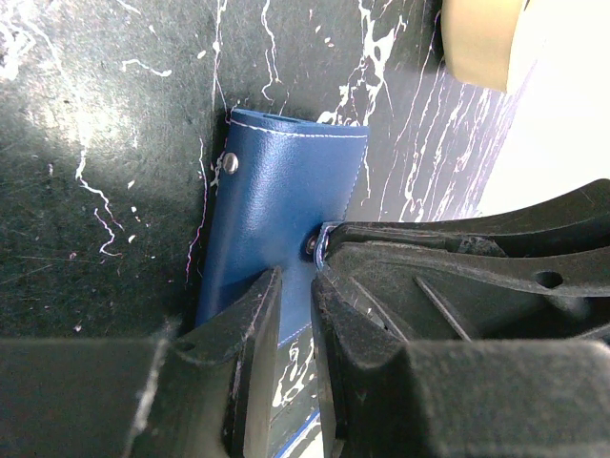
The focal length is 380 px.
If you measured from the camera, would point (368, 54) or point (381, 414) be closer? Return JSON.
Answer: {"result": "point (381, 414)"}
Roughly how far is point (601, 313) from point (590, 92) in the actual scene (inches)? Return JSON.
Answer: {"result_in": 22}
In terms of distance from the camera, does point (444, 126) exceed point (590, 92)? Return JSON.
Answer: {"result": false}
